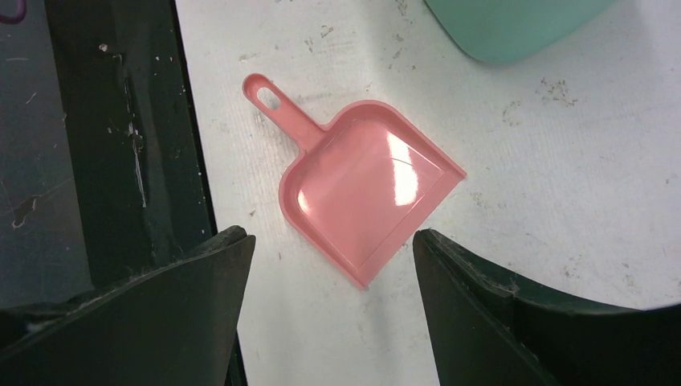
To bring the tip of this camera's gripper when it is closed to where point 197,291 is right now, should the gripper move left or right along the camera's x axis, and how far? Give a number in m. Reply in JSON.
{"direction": "left", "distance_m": 0.035}

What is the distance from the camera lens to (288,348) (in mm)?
332

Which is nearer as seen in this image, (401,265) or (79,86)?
(401,265)

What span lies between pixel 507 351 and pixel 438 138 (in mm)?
282

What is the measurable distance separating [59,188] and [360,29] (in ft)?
1.15

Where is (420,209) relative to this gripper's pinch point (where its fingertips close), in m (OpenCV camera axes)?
(0.081, -0.002, 0.180)

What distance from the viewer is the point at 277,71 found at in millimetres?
348

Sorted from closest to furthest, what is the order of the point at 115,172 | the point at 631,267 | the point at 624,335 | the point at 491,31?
1. the point at 624,335
2. the point at 491,31
3. the point at 631,267
4. the point at 115,172

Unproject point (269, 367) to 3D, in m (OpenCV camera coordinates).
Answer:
(-0.066, 0.168, 0.332)

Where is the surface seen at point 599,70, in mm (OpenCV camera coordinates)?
(247, -115, 326)

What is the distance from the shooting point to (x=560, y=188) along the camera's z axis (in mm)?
322

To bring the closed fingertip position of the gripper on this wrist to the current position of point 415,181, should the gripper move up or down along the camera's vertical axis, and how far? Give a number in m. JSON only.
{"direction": "up", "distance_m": 0.029}

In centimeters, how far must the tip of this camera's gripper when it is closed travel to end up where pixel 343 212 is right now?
18.6

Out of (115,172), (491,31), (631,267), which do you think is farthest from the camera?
(115,172)

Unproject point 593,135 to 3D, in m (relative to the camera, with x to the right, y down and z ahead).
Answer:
(0.239, -0.053, 0.323)

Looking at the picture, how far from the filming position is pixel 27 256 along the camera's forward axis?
0.35 m

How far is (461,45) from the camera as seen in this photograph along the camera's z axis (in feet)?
1.06

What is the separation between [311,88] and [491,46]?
16.7 centimetres

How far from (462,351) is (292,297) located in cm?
25.9

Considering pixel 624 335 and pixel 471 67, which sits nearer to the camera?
pixel 624 335

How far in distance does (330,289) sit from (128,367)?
27.8 cm

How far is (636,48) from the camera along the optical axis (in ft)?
1.06

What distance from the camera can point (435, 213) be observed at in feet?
1.08

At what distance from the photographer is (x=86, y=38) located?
36.3 centimetres

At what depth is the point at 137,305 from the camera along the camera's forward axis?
6.8 cm

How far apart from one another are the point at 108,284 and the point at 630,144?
0.52 meters

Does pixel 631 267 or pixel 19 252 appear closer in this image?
pixel 631 267
